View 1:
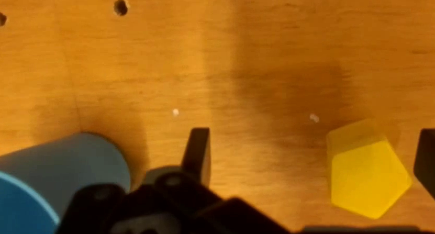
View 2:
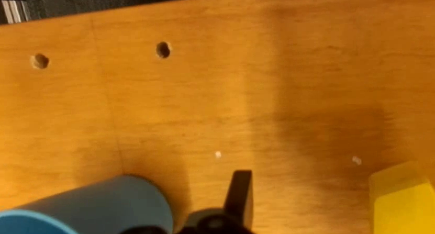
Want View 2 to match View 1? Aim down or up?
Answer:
Down.
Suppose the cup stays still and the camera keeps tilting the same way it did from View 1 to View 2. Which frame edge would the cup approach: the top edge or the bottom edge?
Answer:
The bottom edge.
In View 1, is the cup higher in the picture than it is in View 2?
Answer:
Yes.
